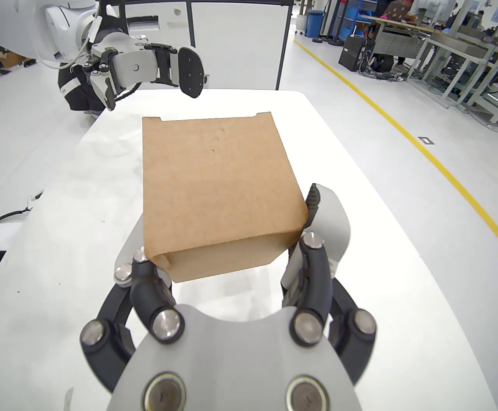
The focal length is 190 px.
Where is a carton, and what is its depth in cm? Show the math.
Pixel: (216, 179)
Edge pixels: (143, 200), (301, 194)
Apparent size = √((301 - 143)² + (200 - 194)²) = 158 px
Actual size ≈ 7.7 cm
Distance from the camera = focal length × actual size / apparent size = 190 × 7.7 / 158 = 9.3 cm
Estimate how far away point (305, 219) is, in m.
0.091
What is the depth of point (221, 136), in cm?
10.9
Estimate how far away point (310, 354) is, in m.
0.051
